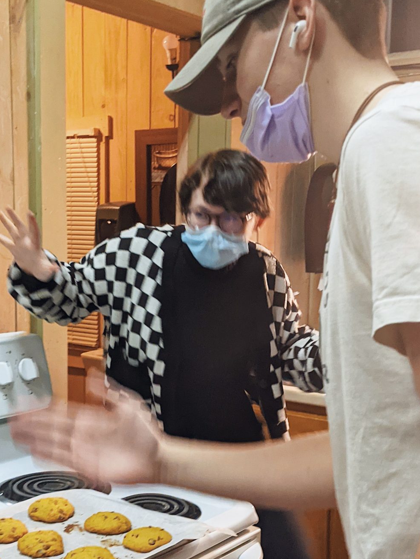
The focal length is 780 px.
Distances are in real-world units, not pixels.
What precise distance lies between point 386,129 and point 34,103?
4.62 feet

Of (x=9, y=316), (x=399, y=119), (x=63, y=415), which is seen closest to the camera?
(x=399, y=119)

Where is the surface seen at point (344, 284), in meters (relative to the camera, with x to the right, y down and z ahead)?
(0.11, 0.00, 0.65)

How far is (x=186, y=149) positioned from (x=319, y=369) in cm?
97

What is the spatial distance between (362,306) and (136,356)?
133 centimetres

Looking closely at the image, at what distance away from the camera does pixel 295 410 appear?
2477 millimetres

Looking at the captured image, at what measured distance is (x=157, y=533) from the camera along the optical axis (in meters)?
1.12

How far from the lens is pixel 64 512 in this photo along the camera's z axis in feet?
3.84

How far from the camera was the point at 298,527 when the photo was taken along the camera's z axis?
2079mm

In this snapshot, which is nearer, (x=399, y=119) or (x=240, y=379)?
(x=399, y=119)

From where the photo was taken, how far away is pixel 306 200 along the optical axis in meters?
2.97

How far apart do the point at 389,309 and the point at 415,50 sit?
2604mm

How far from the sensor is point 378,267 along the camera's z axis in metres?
0.57

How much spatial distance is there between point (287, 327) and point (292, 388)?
0.47 metres

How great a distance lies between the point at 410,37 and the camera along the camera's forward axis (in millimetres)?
2957

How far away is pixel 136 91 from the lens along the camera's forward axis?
3387 mm

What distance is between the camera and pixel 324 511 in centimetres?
238

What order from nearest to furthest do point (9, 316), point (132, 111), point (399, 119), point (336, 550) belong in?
point (399, 119)
point (9, 316)
point (336, 550)
point (132, 111)

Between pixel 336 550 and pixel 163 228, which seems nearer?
pixel 163 228

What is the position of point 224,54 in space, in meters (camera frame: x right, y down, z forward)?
(0.02, -0.25, 0.87)

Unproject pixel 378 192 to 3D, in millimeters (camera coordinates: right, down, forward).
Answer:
(123, -63, 582)

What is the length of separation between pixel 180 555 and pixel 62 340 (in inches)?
35.7

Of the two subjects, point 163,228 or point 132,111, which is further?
point 132,111
